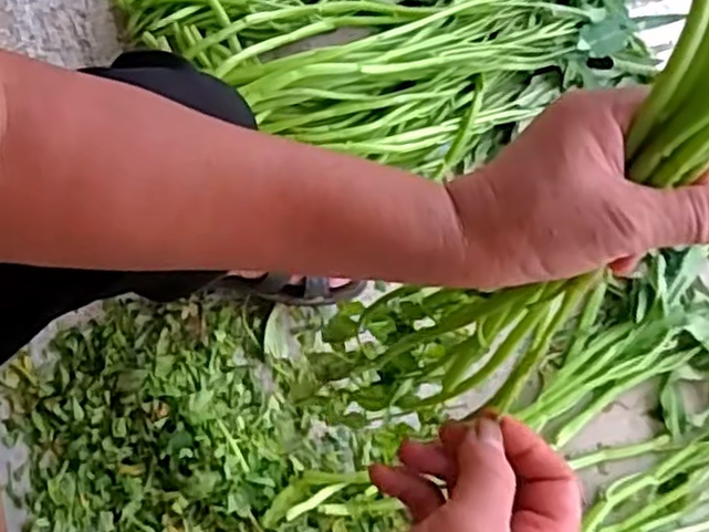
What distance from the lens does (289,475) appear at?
767mm

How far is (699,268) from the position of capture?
0.867 meters

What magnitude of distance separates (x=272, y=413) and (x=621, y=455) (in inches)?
13.25

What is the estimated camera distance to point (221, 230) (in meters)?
0.300

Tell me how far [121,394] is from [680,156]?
586 millimetres

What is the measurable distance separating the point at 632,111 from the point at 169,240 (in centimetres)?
18.3

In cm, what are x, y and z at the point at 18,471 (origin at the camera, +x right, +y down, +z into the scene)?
(-33.1, 20.1, 73.9)

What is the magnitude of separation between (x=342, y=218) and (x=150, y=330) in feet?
1.704

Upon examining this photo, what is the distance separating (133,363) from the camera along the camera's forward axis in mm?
751

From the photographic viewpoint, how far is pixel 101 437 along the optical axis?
2.430 feet

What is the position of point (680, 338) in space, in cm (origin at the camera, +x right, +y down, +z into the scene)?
(31.4, 6.5, 84.7)

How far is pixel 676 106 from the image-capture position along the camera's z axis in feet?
0.958

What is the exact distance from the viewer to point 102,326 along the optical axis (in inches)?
30.05

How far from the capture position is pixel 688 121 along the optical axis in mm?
292

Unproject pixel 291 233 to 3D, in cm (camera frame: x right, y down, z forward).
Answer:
(-2.6, -1.3, 30.0)

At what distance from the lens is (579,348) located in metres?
0.824

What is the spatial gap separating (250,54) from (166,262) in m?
0.446

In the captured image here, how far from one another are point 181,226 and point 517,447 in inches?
6.84

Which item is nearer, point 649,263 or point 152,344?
point 152,344
